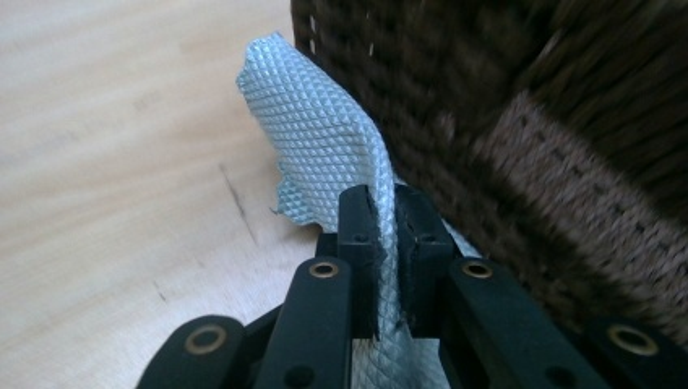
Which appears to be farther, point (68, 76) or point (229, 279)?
point (68, 76)

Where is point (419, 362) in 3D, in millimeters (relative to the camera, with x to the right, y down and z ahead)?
(18, 40, 84)

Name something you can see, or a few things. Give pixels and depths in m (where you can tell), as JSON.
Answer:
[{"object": "light blue-grey textured cloth", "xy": [317, 138], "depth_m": 0.108}, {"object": "wicker wall", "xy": [503, 98]}]

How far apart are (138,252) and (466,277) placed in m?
0.14

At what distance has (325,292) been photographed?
0.213ft

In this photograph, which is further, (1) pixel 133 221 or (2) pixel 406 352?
(1) pixel 133 221

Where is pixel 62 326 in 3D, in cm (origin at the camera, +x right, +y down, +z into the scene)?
(-10.8, 5.1, 13.4)

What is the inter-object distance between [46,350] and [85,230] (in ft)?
0.15

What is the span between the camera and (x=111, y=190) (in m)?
0.16

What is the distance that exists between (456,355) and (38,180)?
0.19 meters

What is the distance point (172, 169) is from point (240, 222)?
0.141ft

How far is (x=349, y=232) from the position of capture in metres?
0.08

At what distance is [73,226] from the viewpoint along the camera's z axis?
0.15m

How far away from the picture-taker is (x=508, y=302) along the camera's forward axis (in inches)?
2.45

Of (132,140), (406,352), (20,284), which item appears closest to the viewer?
(406,352)

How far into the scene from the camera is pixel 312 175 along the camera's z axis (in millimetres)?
119

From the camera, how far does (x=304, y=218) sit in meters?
0.14

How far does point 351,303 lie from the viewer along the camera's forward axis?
63 mm
